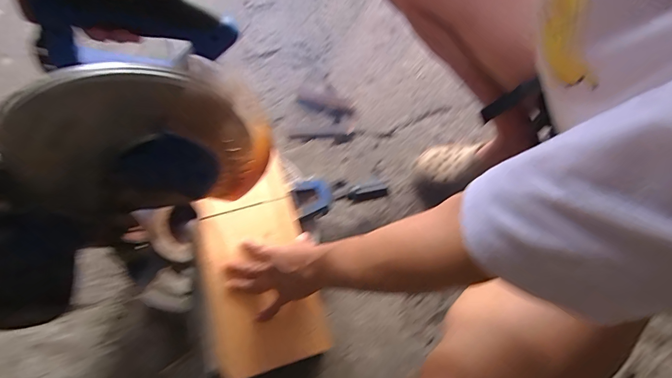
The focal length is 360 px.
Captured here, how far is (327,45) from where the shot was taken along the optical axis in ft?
3.150

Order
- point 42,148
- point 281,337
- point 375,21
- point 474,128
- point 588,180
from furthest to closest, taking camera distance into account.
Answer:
1. point 375,21
2. point 474,128
3. point 281,337
4. point 42,148
5. point 588,180

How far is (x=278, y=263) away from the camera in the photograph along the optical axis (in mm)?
484

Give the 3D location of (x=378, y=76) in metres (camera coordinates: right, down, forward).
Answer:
(0.105, -0.279, 0.897)

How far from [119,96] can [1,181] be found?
0.586 ft

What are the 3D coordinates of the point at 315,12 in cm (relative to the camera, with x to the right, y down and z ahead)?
(-5.9, -50.2, 102.2)

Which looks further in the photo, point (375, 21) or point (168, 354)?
point (375, 21)

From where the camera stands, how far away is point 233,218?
0.600 m

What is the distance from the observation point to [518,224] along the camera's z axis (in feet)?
0.652

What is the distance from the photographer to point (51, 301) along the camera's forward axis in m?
0.430

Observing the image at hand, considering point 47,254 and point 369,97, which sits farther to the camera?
point 369,97

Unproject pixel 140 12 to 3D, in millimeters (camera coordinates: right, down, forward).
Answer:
(-222, -201, 408)

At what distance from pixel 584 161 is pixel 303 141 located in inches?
26.33

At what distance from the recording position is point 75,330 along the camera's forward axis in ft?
1.999

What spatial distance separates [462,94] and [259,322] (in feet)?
2.210

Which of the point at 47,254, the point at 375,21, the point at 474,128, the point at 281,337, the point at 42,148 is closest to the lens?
the point at 42,148

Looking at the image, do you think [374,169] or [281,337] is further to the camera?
[374,169]

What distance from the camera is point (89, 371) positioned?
0.581 metres

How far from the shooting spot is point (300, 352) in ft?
1.653

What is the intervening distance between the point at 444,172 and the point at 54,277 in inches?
24.81

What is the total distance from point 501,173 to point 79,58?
44.9cm

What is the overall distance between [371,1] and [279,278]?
879 mm

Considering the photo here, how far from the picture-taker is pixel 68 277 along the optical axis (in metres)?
0.442
